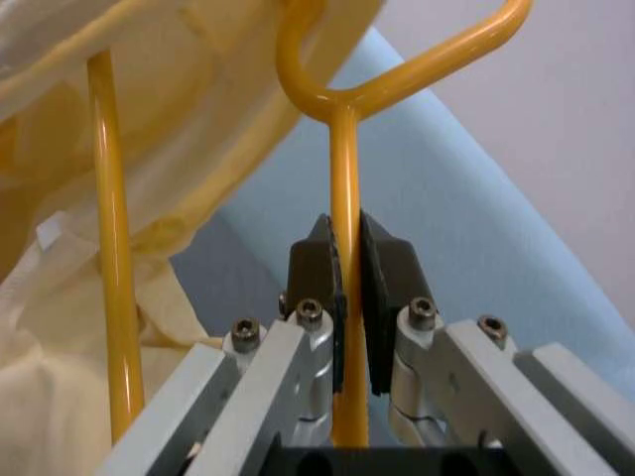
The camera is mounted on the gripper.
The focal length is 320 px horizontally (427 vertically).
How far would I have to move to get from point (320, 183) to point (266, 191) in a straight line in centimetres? roughly 10.6 cm
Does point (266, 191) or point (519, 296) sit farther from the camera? point (266, 191)
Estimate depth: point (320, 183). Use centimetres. roughly 56.3 cm
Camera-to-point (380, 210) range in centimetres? roughly 53.8 cm
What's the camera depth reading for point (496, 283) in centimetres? roughly 49.6 cm
